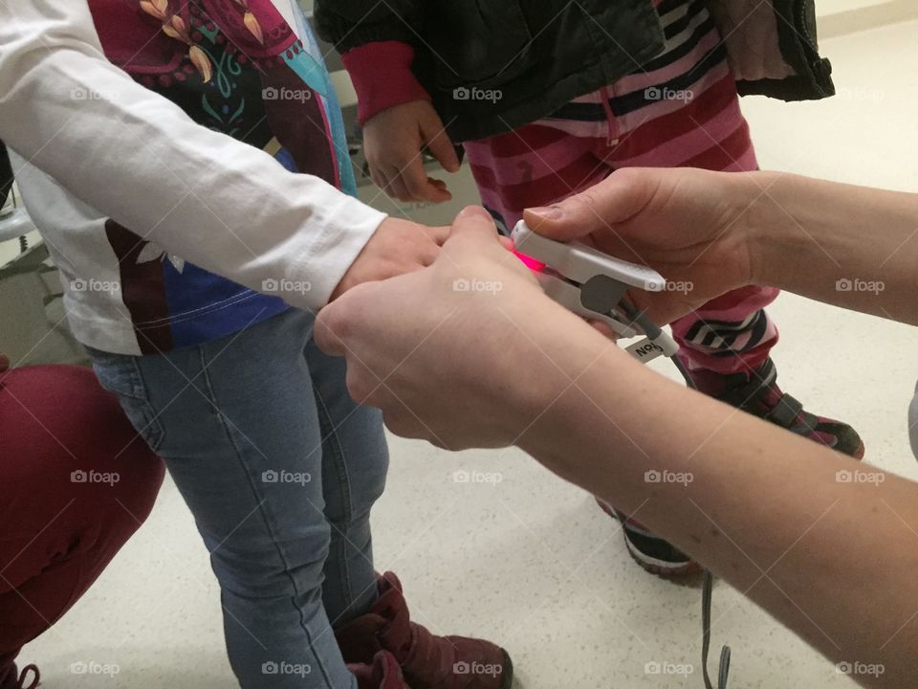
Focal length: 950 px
the white pulse oximeter clip @ (597, 289) span across (cm)	2.4
the white pulse oximeter clip @ (597, 289) maximum length (cm)	7.0
